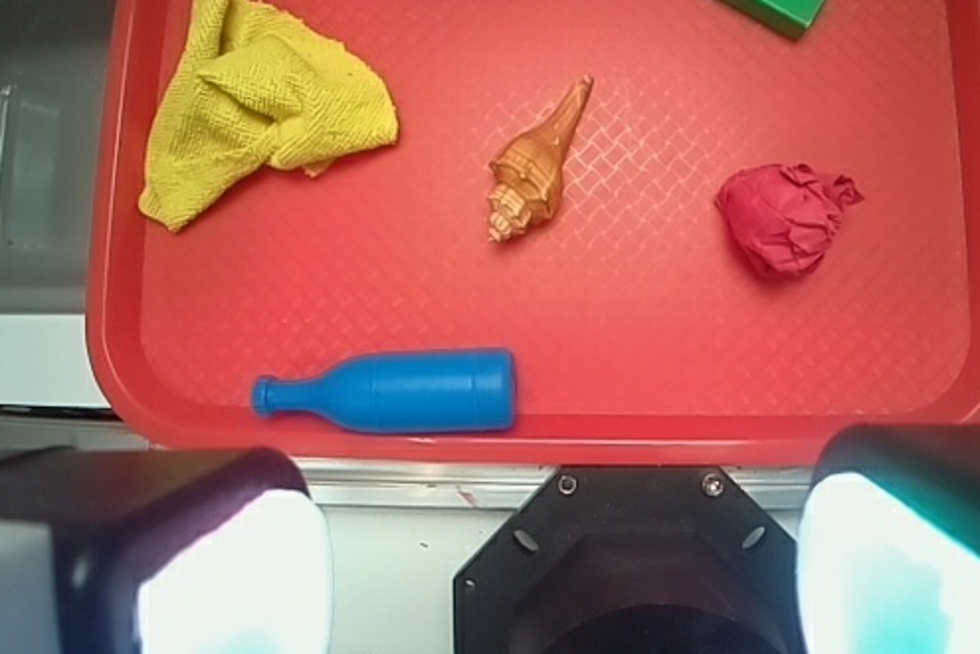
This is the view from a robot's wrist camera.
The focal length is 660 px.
Is the width of the crumpled red ball at pixel <788, 217> above 0.8 inches? Reply YES or NO.
YES
Could you work out the distance between the tan shell at pixel <535, 161> and the tray at pixel <139, 361> (inches)?
About 8.3 inches
Would you say the blue bottle at pixel <396, 389> is wider than 2 inches? Reply YES or NO.
NO
